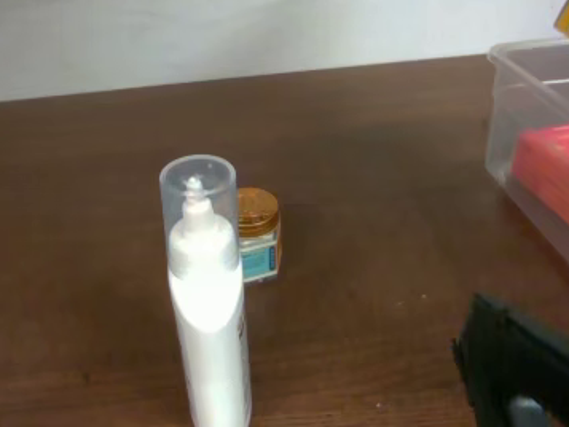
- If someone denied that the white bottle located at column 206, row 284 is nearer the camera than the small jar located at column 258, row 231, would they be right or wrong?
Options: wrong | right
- wrong
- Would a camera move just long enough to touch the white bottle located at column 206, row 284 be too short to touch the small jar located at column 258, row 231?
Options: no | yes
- yes
